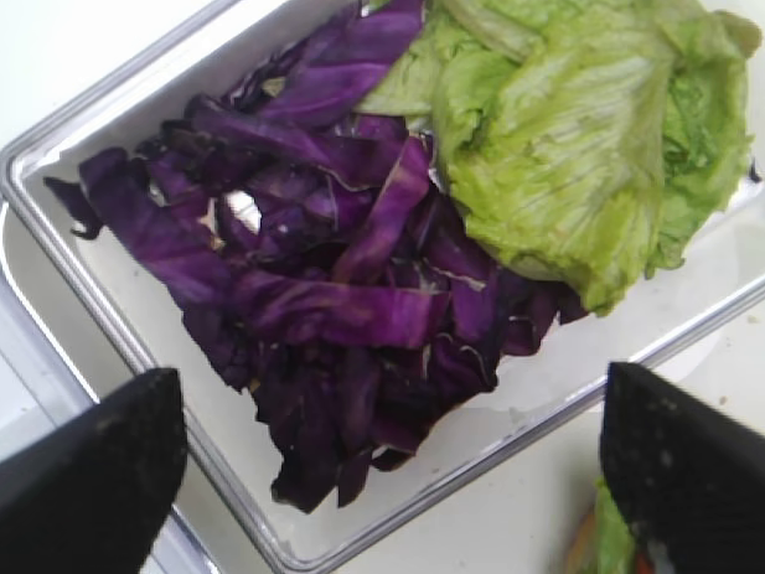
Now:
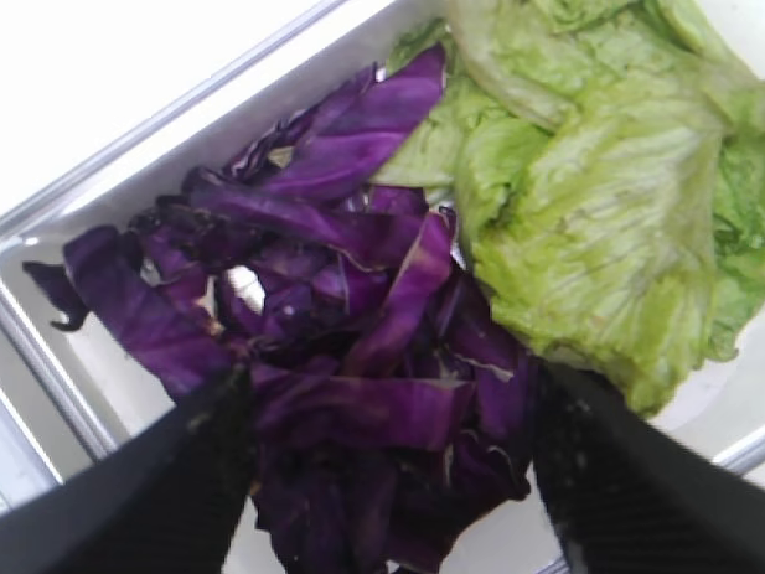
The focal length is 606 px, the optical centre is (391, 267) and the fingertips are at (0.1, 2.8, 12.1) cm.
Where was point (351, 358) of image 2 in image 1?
[339, 266]
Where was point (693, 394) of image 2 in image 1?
[642, 297]
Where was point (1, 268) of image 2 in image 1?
[26, 181]
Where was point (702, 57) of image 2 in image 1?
out of view
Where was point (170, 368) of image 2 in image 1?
[177, 277]
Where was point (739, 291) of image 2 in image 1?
[687, 207]
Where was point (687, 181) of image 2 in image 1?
[641, 106]
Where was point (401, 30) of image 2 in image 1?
out of view
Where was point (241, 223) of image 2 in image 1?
[238, 146]
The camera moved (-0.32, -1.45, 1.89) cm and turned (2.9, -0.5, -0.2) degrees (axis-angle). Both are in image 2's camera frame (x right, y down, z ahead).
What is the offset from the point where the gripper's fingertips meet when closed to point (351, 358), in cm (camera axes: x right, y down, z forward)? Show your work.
Match in image 1: (339, 266)
Lens distortion: small
Corrected for the turn = (339, 266) rotated by (-2.9, 0.5, 0.2) degrees = (344, 297)
Shift in y = 297 − 358 = -61 px
Pixels from centre = 297 − 267 = 30 px
Depth = (focal length × move down − pixels from centre × move ahead) / shift = (606 × (-1.45) − 30 × 1.89) / (-61) = (-878.7 − 56.7) / (-61) = -935.4 / (-61) = 15.3 cm
Right of the camera = (x − centre x) × depth / focal length = (351 − 391) × 15.3 / 606 = -1.0 cm
Down from the camera = (y − centre y) × depth / focal length = (358 − 267) × 15.3 / 606 = 2.3 cm
From the fingertips = (right, down, depth) − fingertips = (-1.0, 2.3, 15.3) − (0.1, 2.8, 12.1) = (-1.1, -0.5, 3.2) cm
Between the fingers? no
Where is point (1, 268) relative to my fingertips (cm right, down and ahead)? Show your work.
Match in image 1: (26, 181)
Lens distortion: small
Corrected for the turn = (26, 181) rotated by (-2.9, 0.5, 0.2) degrees = (36, 211)
Shift in y = 211 − 268 = -57 px
Pixels from centre = 211 − 267 = -56 px
Depth = (focal length × move down − pixels from centre × move ahead) / shift = (606 × (-1.45) − (-56) × 1.89) / (-57) = (-878.7 − (-105.84)) / (-57) = -772.86 / (-57) = 13.6 cm
Right of the camera ≈ -8.6 cm
Down from the camera ≈ 0.0 cm
From the fingertips = (right, down, depth) − fingertips = (-8.6, 0.0, 13.6) − (0.1, 2.8, 12.1) = (-8.7, -2.8, 1.5) cm
Between the fingers? no
